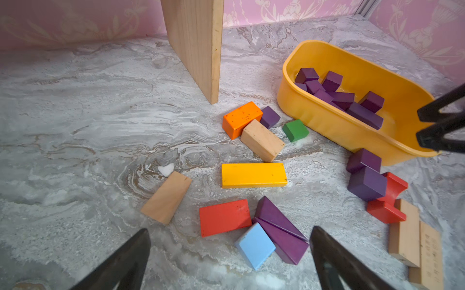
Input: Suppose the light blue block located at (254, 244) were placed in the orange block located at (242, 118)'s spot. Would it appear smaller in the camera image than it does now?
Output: yes
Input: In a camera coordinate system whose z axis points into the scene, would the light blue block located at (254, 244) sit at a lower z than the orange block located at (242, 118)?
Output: yes
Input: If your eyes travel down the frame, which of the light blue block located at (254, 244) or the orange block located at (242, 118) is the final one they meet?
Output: the light blue block
